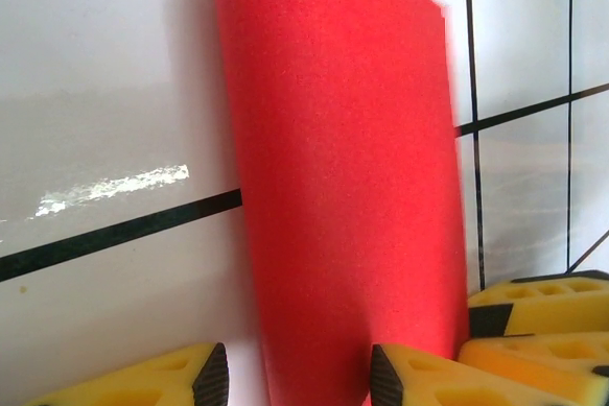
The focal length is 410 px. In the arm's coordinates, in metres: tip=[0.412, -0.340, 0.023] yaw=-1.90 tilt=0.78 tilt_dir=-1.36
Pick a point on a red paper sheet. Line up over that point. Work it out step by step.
Red paper sheet: pixel (334, 46)
Spot straight below the gripper: (294, 359)
Error right in the picture ≈ 0.003 m
Error up in the picture ≈ 0.069 m
Picture right, in the arm's axes = (cos(yaw), sin(yaw)) = (cos(-1.90), sin(-1.90)) = (-0.323, -0.946)
Picture up, in the arm's axes = (-sin(yaw), cos(yaw)) = (0.946, -0.323)
Move = error right * picture right + error up * picture up = 0.003 * (-0.323, -0.946) + 0.069 * (0.946, -0.323) = (0.064, -0.025) m
Goal = tip + move = (0.412, -0.340) + (0.064, -0.025) = (0.476, -0.365) m
Distance to move = sqrt(0.064^2 + (-0.025)^2) = 0.069 m
Lined up before the move (within 0.02 m)? 0.069 >= 0.02, so no
